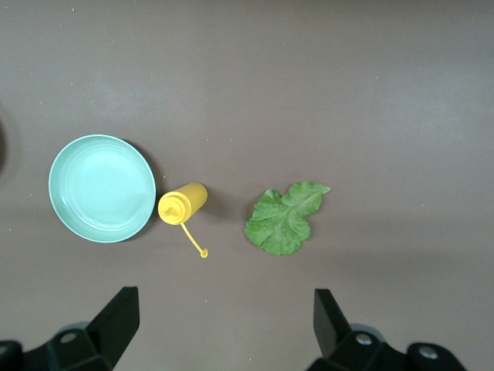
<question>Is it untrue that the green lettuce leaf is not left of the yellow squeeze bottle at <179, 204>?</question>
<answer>no</answer>
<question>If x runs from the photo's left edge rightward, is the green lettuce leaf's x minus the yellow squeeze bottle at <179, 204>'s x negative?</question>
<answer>no</answer>
